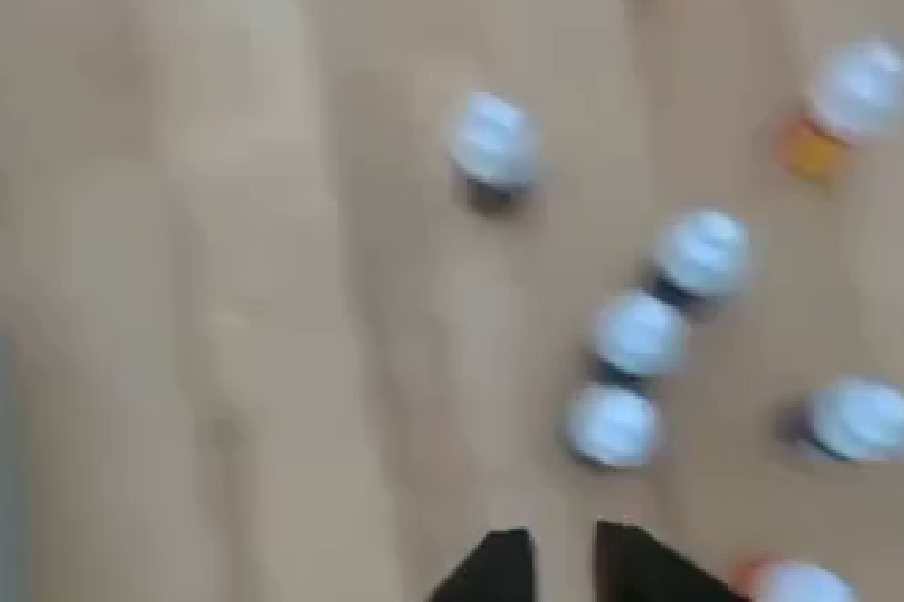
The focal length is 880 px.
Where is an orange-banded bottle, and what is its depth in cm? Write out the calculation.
Pixel: (856, 101)
Opposite edges: (812, 89), (880, 133)
Apparent size = √((880 - 812)² + (133 - 89)²) = 81 px
Actual size ≈ 2.0 cm
Distance from the camera = focal length × actual size / apparent size = 880 × 2.0 / 81 = 21.7 cm
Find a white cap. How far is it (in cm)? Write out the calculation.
Pixel: (614, 416)
Opposite edges: (568, 427), (658, 427)
Apparent size = 658 - 568 = 90 px
Actual size ≈ 2.0 cm
Distance from the camera = focal length × actual size / apparent size = 880 × 2.0 / 90 = 19.6 cm
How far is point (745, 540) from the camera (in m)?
0.225
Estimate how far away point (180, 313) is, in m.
0.232
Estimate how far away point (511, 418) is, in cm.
22.9
